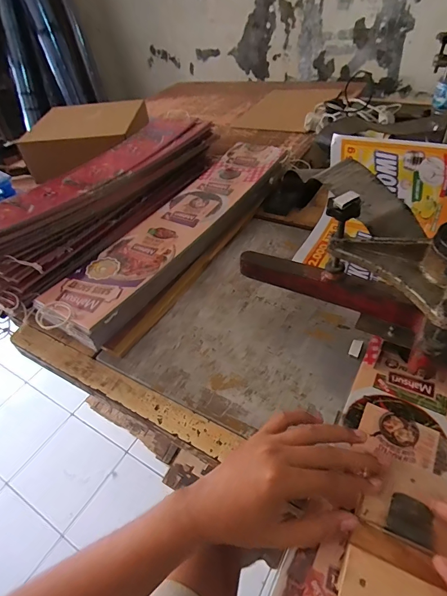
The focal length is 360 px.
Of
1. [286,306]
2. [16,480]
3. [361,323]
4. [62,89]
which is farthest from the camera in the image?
[62,89]

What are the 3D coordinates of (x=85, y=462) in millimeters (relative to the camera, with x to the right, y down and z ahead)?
(-493, 588, 1277)

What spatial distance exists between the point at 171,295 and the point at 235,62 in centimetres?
170.3

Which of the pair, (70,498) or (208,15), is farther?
(208,15)

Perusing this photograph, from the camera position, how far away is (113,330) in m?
0.503

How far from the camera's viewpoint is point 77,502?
1.194 meters

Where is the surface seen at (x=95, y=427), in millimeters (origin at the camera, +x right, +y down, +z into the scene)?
(-490, 499, 1371)

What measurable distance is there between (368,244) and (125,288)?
332mm

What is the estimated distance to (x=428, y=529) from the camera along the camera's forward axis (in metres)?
0.285

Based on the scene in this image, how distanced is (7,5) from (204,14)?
96.5cm

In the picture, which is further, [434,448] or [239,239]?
[239,239]

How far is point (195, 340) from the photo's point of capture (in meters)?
0.500

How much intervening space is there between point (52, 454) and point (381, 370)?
127.1 cm

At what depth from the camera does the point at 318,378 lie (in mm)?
437

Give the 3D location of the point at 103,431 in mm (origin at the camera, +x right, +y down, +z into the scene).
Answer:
(-459, 511, 1362)

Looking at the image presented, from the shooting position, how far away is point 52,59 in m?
1.841

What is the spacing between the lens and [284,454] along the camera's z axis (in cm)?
31.2

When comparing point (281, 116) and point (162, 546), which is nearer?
point (162, 546)

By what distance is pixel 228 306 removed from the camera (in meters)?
0.545

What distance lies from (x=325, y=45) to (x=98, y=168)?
52.92 inches

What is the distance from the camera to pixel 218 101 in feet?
4.144

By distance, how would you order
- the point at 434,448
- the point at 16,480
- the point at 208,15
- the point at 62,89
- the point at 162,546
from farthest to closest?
the point at 62,89, the point at 208,15, the point at 16,480, the point at 434,448, the point at 162,546

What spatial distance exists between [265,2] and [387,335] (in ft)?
5.748
